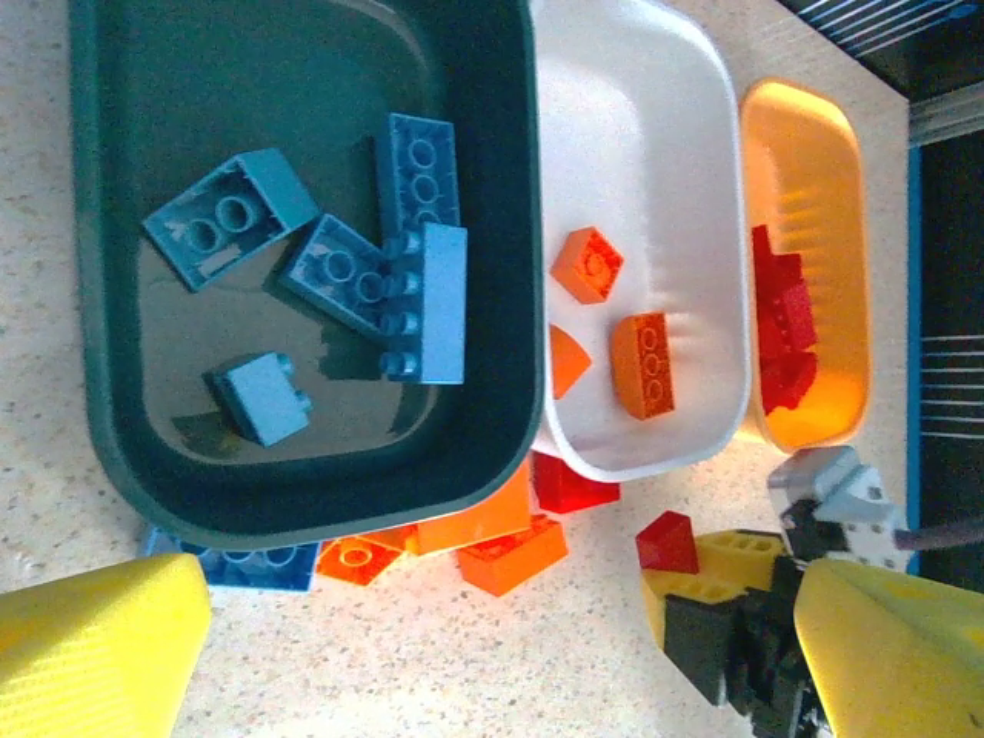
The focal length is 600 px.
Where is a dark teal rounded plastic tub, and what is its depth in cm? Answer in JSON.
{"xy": [309, 492], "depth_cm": 24.0}
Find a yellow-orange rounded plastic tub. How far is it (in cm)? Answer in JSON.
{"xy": [800, 171], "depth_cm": 47.0}
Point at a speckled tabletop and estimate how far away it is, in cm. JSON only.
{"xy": [386, 677], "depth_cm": 28.8}
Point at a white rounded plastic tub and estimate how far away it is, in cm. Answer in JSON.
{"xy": [646, 139], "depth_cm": 38.6}
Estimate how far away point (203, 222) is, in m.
0.23
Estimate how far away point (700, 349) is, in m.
0.38
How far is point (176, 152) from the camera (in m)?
0.23
